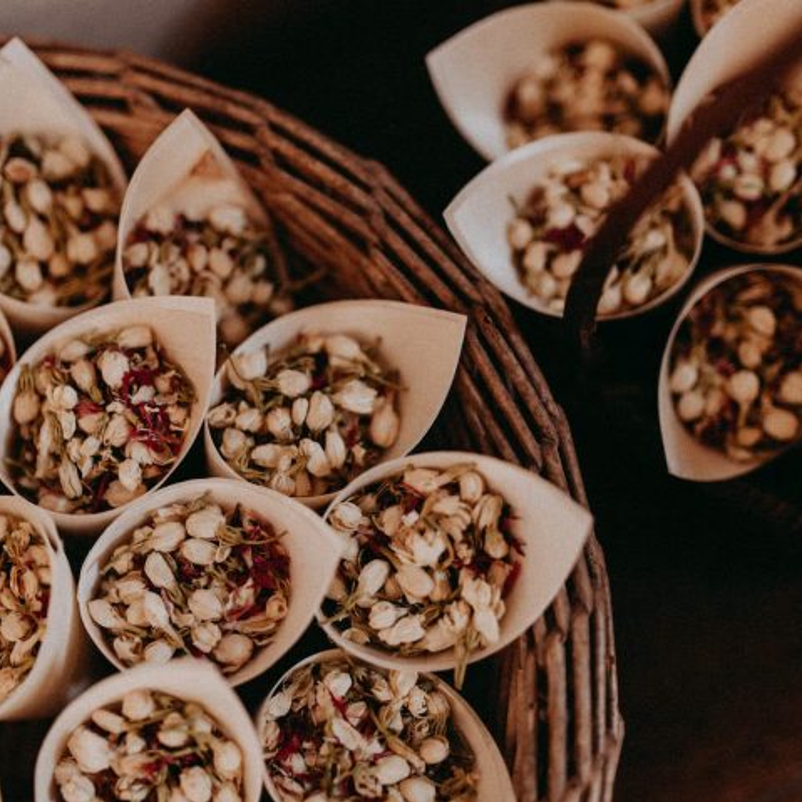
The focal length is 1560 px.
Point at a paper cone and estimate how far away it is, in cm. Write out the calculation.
Position in the image: (17, 113)
Endpoints: (17, 39), (24, 337)
Size in the image = sqrt((24 - 17)**2 + (337 - 39)**2) = 298 px
Physical size ~ 9.0 cm
Distance = focal length * physical size / size in the image = 1560 * 9.0 / 298 = 47.1 cm
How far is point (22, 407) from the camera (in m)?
0.445
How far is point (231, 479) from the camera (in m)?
0.431
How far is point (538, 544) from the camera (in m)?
0.421
